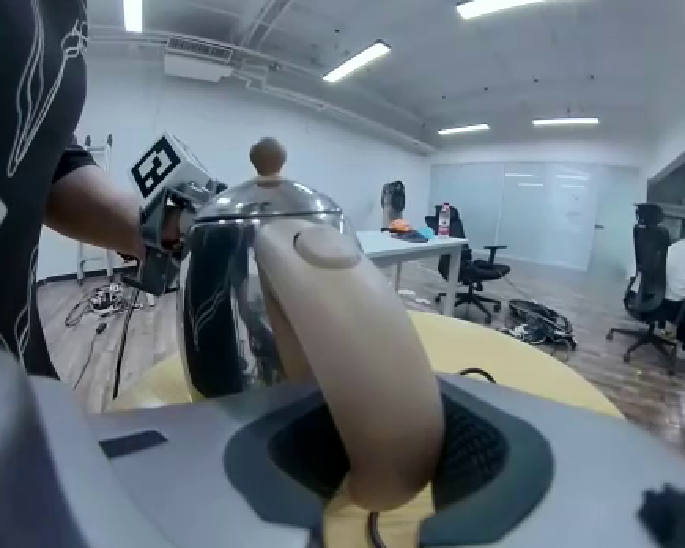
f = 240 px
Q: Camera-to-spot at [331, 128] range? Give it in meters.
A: Approx. 4.40 m
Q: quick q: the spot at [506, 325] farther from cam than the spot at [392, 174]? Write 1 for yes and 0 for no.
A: 0
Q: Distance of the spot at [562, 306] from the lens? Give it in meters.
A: Approx. 2.05 m
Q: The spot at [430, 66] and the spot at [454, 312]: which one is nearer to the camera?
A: The spot at [454, 312]
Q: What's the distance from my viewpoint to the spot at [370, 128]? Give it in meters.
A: Approx. 4.82 m
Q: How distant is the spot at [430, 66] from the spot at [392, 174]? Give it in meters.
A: Approx. 2.62 m
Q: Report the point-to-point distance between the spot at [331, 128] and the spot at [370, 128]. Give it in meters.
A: Approx. 1.03 m
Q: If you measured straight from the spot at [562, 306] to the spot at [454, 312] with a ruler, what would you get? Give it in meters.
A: Approx. 1.49 m
